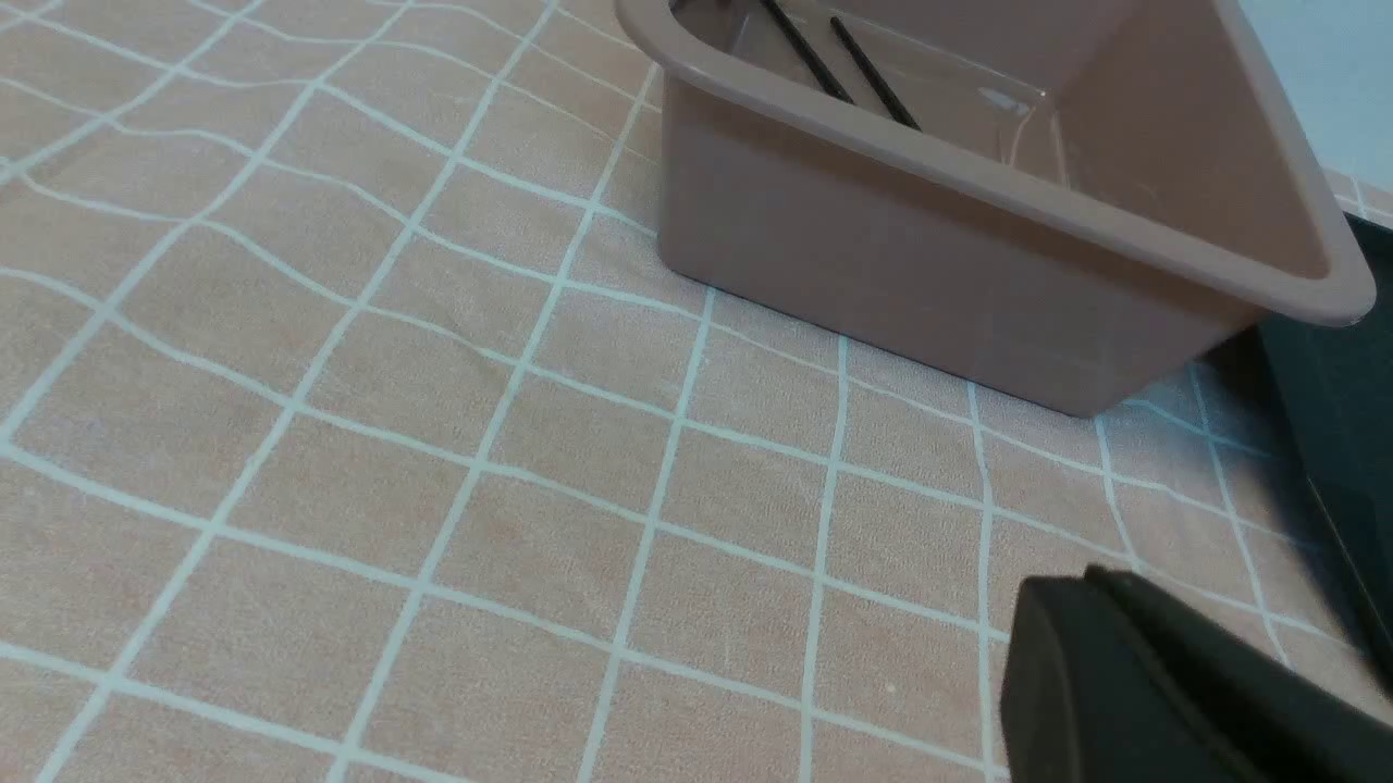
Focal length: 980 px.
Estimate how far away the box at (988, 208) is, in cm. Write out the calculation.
True size ≈ 21.0 cm
Opposite edges: (658, 208), (1340, 208)
Size in pixels = 1340 - 658 = 682 px
Distance = focal length * true size / size in pixels = 980 * 21.0 / 682 = 30.2 cm
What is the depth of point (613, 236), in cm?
32.6
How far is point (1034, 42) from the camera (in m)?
0.49
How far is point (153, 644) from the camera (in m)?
0.20
